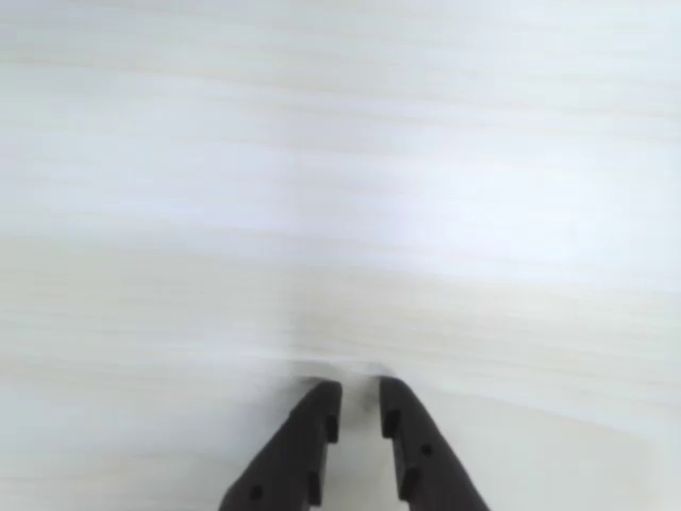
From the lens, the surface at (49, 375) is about 13.0cm away.
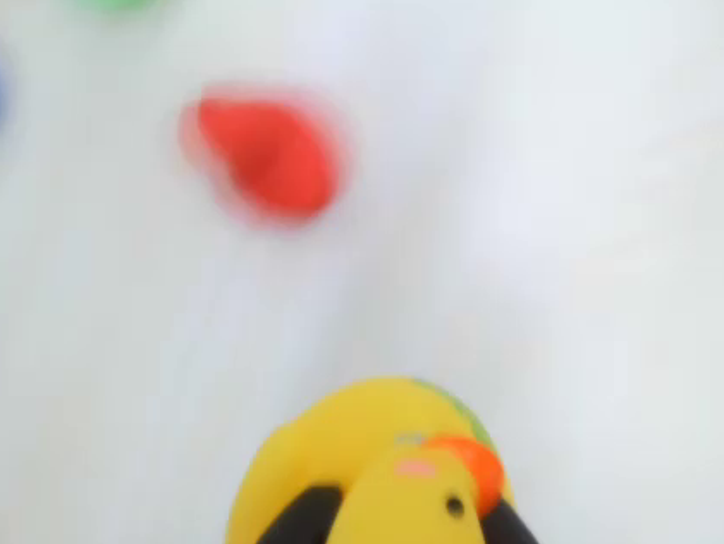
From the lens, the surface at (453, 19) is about 27.7cm away.
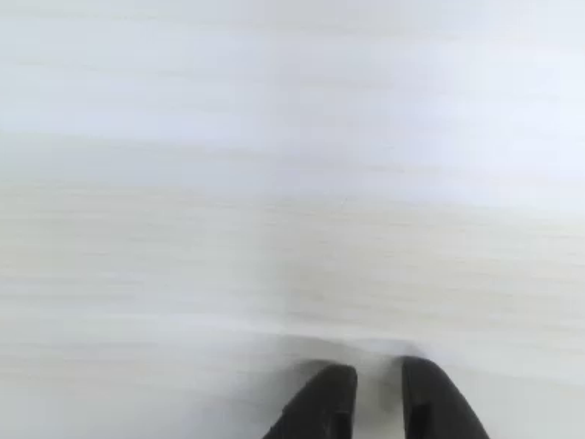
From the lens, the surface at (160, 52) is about 12.2cm away.
